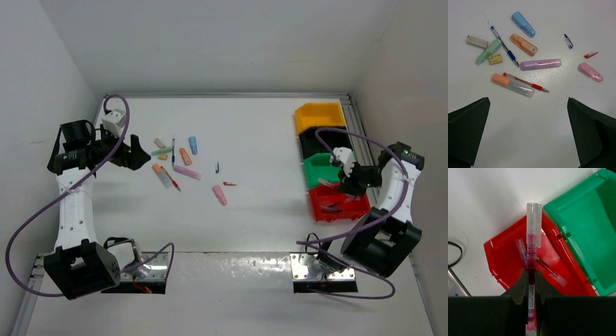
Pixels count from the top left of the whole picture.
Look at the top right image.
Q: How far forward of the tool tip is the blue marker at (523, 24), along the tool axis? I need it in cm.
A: 30 cm
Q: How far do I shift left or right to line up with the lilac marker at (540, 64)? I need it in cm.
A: Right: 3 cm
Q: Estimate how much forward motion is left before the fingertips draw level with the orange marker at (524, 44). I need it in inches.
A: 10 in
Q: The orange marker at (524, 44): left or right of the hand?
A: Left
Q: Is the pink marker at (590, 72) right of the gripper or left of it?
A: Right
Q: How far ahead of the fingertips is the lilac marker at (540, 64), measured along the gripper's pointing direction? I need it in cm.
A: 21 cm
